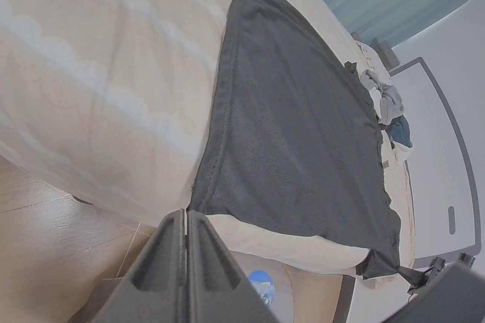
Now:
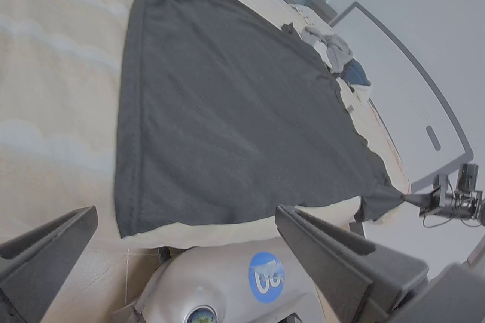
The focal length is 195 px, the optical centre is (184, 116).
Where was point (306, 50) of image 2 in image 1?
[362, 93]
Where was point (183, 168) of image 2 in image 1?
[249, 170]
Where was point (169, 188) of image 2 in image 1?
[235, 183]
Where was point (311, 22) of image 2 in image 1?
[373, 65]
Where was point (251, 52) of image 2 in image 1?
[317, 84]
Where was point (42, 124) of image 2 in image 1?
[150, 99]
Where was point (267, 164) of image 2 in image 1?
[308, 189]
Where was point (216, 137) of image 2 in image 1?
[278, 153]
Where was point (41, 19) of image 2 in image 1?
[154, 2]
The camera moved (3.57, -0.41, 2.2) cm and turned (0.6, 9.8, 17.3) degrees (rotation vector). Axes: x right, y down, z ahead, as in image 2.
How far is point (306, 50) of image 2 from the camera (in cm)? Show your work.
In image 1: (362, 93)
Lens distortion: too large to triangulate
Estimated depth ≈ 47.8 cm
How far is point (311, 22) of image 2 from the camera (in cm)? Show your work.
In image 1: (373, 65)
Lens distortion: too large to triangulate
Estimated depth ≈ 120.5 cm
